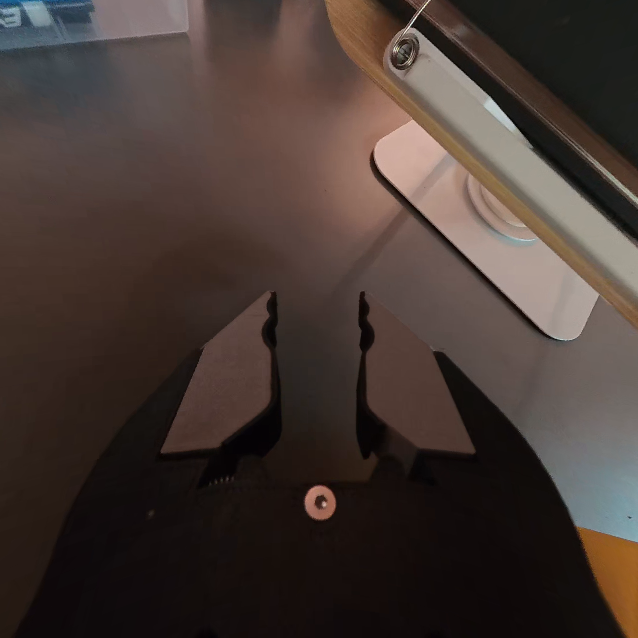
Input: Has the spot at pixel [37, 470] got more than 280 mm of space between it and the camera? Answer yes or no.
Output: No
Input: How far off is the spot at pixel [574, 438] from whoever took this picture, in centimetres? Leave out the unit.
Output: 18.5
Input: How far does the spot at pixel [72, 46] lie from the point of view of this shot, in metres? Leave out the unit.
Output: 0.185
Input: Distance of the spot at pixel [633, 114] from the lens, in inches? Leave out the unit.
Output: 4.1
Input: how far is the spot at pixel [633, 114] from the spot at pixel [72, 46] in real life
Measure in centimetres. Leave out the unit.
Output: 32.2
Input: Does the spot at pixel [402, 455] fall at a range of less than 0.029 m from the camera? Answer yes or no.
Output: No
